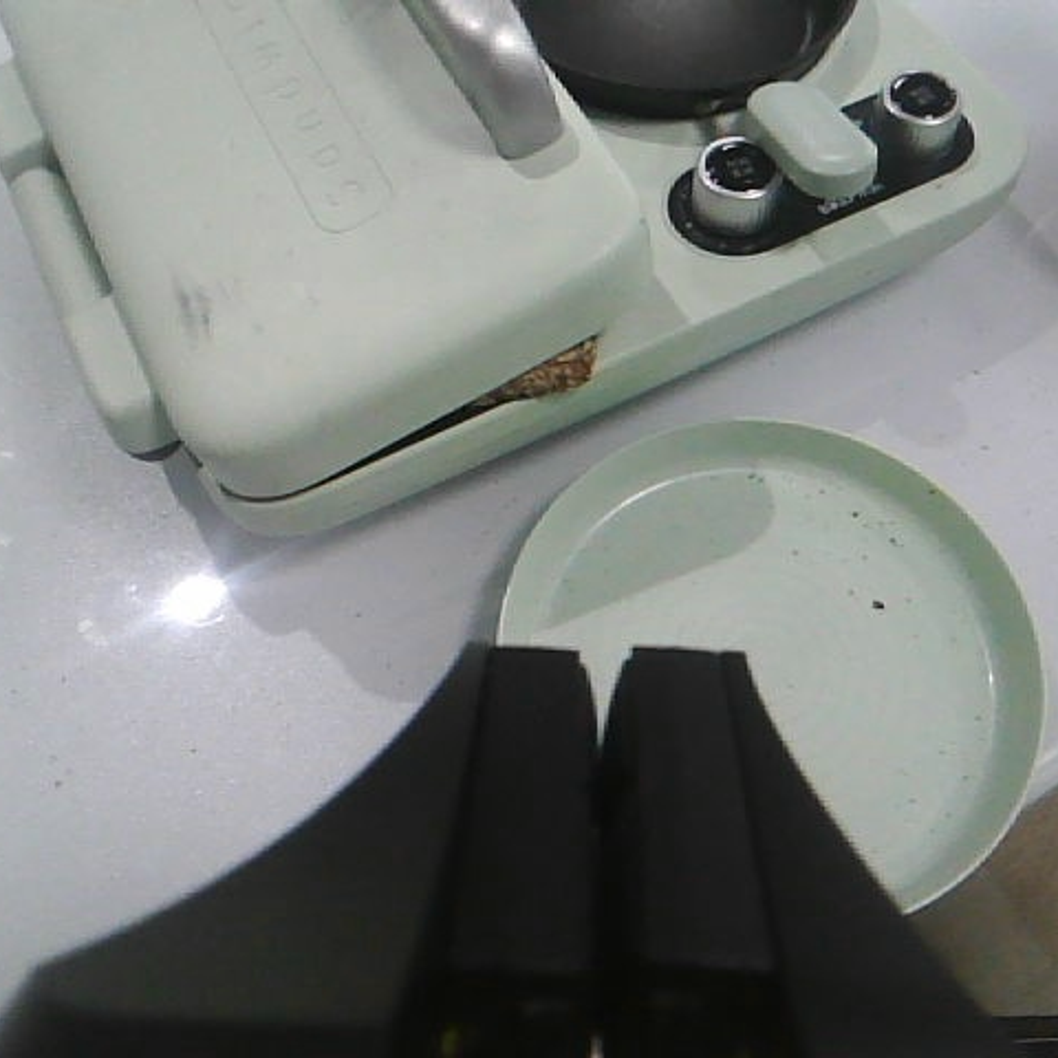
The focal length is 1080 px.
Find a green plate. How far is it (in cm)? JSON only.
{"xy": [776, 541], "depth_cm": 40.6}
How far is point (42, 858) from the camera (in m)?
0.350
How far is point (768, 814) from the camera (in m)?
0.087
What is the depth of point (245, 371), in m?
0.329
